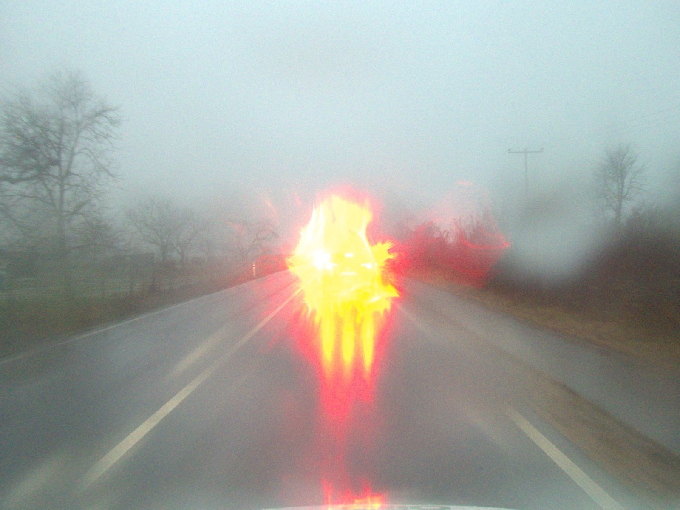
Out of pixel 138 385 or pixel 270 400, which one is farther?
pixel 138 385

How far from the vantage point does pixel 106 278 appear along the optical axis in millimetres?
27547

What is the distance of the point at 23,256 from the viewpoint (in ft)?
110

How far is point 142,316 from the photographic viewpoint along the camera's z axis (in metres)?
17.4

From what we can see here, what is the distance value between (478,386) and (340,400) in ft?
6.92

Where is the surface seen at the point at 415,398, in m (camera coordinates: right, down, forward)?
(0.80, 1.45, 7.25)

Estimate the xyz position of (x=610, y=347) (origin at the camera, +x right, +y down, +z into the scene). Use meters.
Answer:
(5.09, 1.66, 12.80)

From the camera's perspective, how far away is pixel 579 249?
64.4 ft

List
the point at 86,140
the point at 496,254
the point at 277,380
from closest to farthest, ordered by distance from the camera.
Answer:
the point at 277,380
the point at 496,254
the point at 86,140

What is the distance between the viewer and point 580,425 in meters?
6.64

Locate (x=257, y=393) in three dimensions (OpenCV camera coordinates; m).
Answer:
(-0.91, 1.45, 7.62)

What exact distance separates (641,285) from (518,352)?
399 centimetres

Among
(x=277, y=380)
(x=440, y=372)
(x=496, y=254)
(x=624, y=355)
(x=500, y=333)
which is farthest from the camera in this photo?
(x=496, y=254)

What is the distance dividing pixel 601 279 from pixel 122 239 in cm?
2858

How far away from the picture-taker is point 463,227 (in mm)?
39314

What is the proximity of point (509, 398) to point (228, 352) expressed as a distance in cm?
467

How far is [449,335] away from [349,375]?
330 inches

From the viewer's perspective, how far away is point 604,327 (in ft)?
50.3

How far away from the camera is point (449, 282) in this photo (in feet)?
121

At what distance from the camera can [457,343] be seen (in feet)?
41.0

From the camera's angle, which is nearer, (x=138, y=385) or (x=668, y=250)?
(x=138, y=385)

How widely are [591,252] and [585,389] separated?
11.0 meters

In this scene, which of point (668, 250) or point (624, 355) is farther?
point (668, 250)
